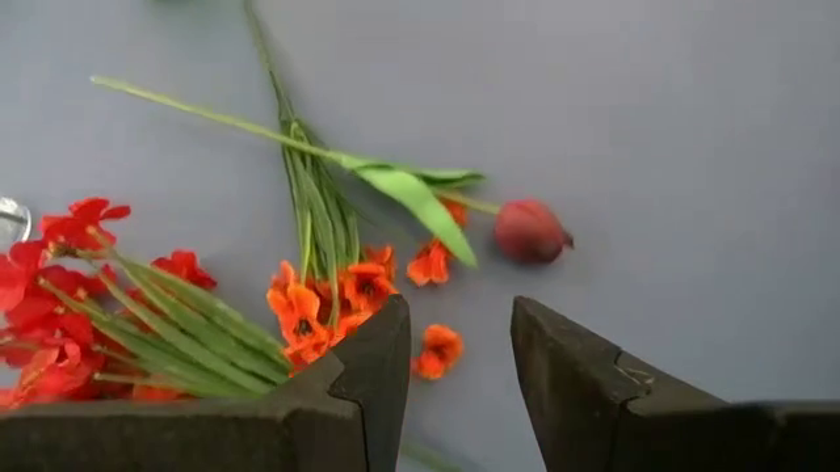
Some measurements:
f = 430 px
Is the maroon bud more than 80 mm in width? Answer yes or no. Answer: no
